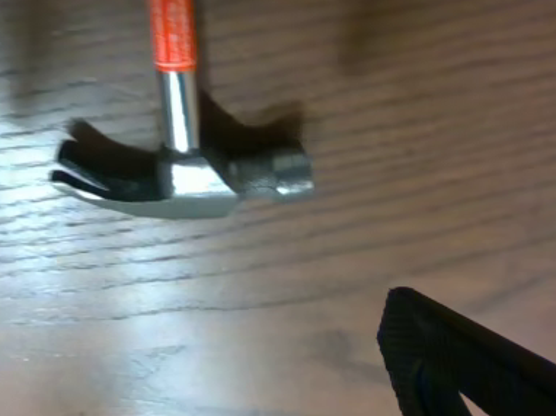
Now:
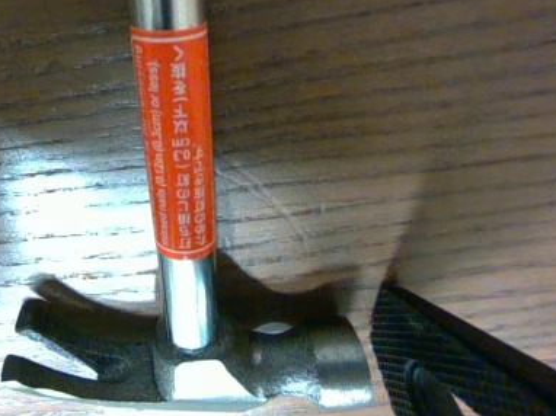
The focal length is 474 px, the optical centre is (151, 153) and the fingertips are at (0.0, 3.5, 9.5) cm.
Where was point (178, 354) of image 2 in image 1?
[175, 155]
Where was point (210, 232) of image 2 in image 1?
[192, 52]
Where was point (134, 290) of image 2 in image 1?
[142, 128]
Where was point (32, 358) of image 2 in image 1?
[71, 174]
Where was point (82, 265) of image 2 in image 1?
[103, 108]
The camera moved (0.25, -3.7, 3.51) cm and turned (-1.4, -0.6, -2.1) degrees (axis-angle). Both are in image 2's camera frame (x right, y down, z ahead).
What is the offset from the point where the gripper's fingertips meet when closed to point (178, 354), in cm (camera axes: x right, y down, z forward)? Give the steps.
In image 1: (175, 155)
Lens distortion: small
With the camera's turn undone = (175, 155) rotated by (1.4, 0.6, 2.1) degrees = (180, 144)
Shift in y = 144 - 354 = -210 px
Pixels from centre = 144 - 153 = -9 px
Depth = (focal length * move down - pixels from centre * move ahead) / shift = (474 * (-3.7) - (-9) * 3.51) / (-210) = (-1753.8 - (-31.59)) / (-210) = -1722.21 / (-210) = 8.2 cm
Right of the camera = (x - centre x) * depth / focal length = (178 - 151) * 8.2 / 474 = 0.5 cm
Down from the camera = (y - centre y) * depth / focal length = (354 - 153) * 8.2 / 474 = 3.5 cm
From the fingertips = (right, down, depth) - fingertips = (0.5, 3.5, 8.2) - (0.0, 3.5, 9.5) = (0.5, 0.0, -1.3) cm
Between the fingers? yes
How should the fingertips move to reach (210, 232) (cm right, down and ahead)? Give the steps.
In image 1: (192, 52)
Lens distortion: small
With the camera's turn undone = (192, 52) rotated by (1.4, 0.6, 2.1) degrees = (201, 41)
Shift in y = 41 - 232 = -191 px
Pixels from centre = 41 - 153 = -112 px
Depth = (focal length * move down - pixels from centre * move ahead) / shift = (474 * (-3.7) - (-112) * 3.51) / (-191) = (-1753.8 - (-393.12)) / (-191) = -1360.68 / (-191) = 7.1 cm
Right of the camera = (x - centre x) * depth / focal length = (210 - 151) * 7.1 / 474 = 0.9 cm
Down from the camera = (y - centre y) * depth / focal length = (232 - 153) * 7.1 / 474 = 1.2 cm
From the fingertips = (right, down, depth) - fingertips = (0.9, 1.2, 7.1) - (0.0, 3.5, 9.5) = (0.9, -2.3, -2.4) cm
Between the fingers? no
